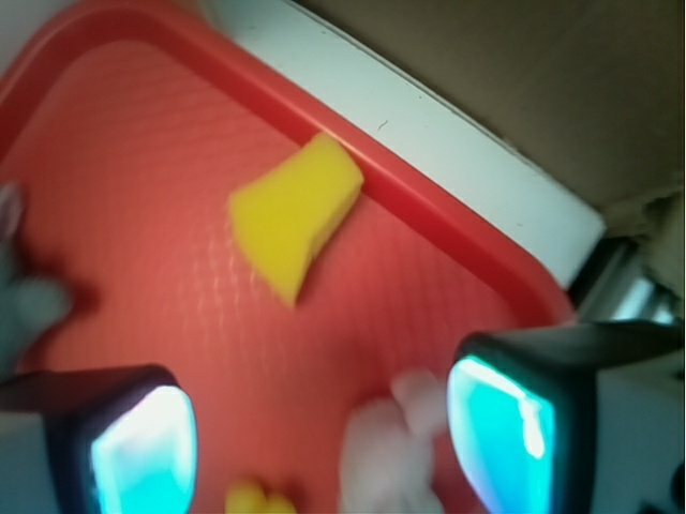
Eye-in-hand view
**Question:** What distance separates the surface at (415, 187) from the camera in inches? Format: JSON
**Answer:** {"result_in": 5.5}

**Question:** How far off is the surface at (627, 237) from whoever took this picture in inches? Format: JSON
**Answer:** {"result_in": 6.1}

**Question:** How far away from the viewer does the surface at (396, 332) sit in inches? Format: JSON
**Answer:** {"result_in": 6.1}

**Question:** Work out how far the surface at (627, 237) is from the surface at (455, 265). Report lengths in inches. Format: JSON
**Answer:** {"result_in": 3.3}

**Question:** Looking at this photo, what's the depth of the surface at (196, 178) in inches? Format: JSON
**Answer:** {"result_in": 6.4}

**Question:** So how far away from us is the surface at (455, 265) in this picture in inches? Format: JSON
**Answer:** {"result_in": 6.1}

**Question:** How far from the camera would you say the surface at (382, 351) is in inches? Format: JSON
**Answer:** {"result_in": 6.0}

